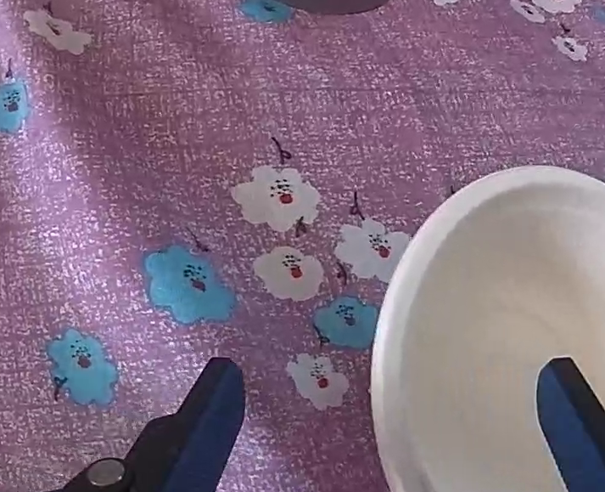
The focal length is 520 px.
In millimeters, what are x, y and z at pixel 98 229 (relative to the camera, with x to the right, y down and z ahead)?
(-63, -4, 152)

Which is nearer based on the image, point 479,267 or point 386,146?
point 479,267

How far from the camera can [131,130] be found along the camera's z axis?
0.164 m

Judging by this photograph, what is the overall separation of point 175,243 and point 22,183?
56mm

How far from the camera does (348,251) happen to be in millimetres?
172

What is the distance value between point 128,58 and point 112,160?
4.2cm

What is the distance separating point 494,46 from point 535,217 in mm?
109

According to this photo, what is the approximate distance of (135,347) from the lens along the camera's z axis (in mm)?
146

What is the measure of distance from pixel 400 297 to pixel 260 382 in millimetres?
55

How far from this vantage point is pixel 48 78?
0.162 meters

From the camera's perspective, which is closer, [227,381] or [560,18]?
[227,381]

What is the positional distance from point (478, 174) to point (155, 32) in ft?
0.443

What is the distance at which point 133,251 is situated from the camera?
6.01 inches

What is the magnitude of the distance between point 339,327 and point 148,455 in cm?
9.1

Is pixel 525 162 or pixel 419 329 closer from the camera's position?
pixel 419 329

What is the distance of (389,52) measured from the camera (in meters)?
0.204

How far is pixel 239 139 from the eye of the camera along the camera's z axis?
0.175 m

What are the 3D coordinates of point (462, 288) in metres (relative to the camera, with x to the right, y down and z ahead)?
(0.046, 0.012, 0.145)

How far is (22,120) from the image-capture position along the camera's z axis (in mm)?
156

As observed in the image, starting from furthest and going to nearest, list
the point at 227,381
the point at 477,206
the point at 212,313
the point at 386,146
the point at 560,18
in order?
the point at 560,18, the point at 386,146, the point at 212,313, the point at 477,206, the point at 227,381

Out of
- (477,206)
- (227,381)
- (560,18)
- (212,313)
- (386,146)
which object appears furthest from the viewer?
(560,18)

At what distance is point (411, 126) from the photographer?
0.634 feet

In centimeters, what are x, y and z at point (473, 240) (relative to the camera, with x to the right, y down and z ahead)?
(4.7, -0.1, 13.8)
